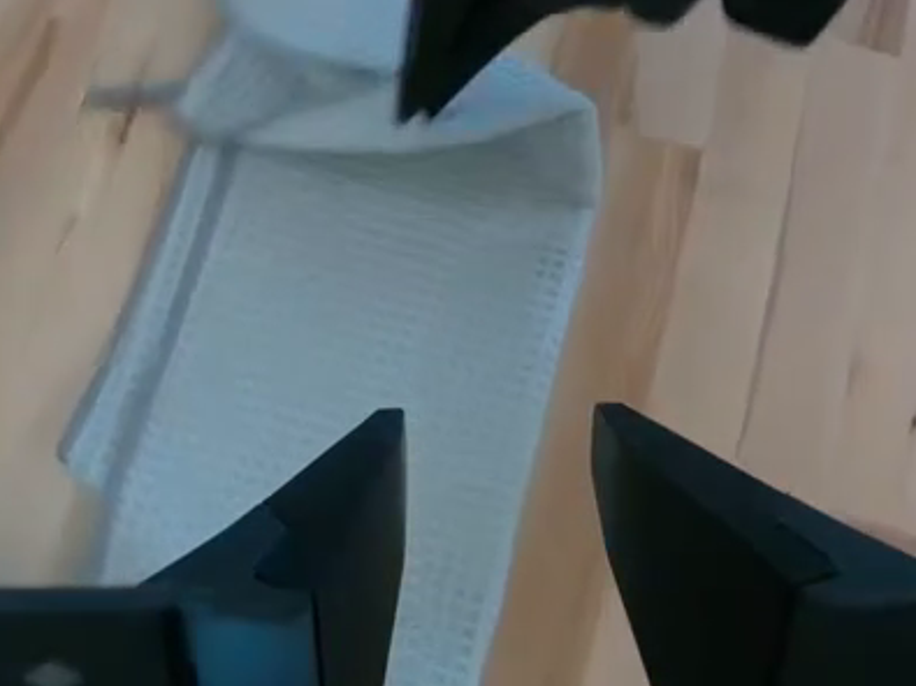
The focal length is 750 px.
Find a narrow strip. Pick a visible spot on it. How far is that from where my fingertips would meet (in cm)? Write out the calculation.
Where the fingertips would meet: pixel (496, 440), depth ≈ 11.0 cm
Narrow strip: pixel (351, 281), depth ≈ 32.5 cm
Ahead = object depth − fingertip depth = 32.5 − 11.0 = 21.5 cm
Right of the fingertips ≈ -4.3 cm
Down from the fingertips ≈ -3.1 cm
Total distance = √(ahead² + right² + down²) = √(21.5² + (-4.3)² + (-3.1)²) = 22.1 cm
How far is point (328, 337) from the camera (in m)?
0.319
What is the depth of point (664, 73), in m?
0.358
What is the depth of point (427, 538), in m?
0.305
